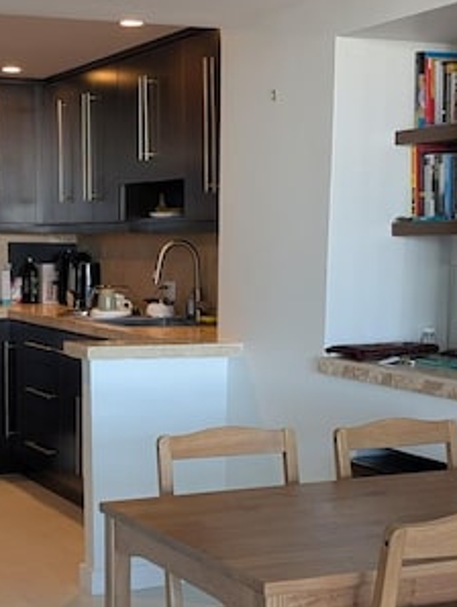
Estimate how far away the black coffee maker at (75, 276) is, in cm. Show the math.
Edge pixels: (78, 248), (78, 311)
Actual size ≈ 36.0 cm
Apparent size = 311 - 248 = 63 px
Focal length ≈ 1230 px
Depth = focal length × actual size / apparent size = 1230 × 36.0 / 63 = 702.9 cm
